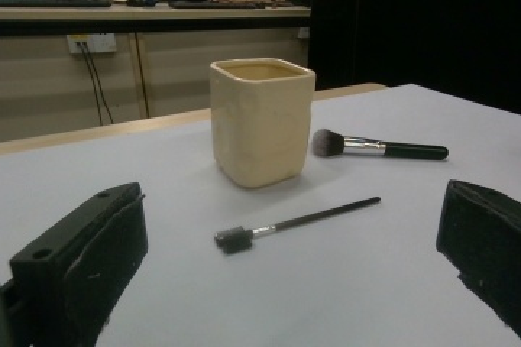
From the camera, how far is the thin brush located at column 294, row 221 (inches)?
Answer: 10.7 in
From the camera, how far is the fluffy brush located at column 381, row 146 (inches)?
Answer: 14.9 in
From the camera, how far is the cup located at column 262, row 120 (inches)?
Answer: 10.6 in
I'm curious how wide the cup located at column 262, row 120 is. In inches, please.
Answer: 3.8 in
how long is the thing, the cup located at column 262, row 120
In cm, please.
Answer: 13.5 cm
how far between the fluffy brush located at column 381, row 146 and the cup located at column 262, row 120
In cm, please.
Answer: 18.0 cm
